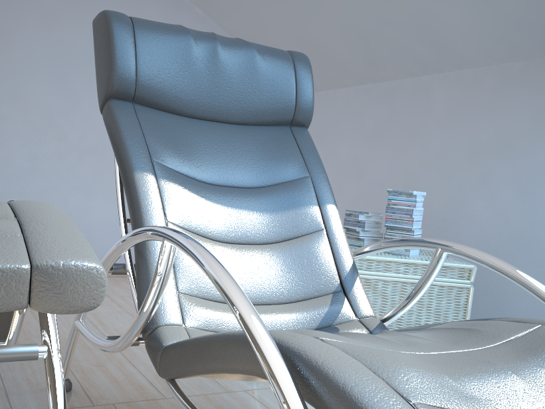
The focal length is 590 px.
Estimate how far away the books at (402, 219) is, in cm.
270.7
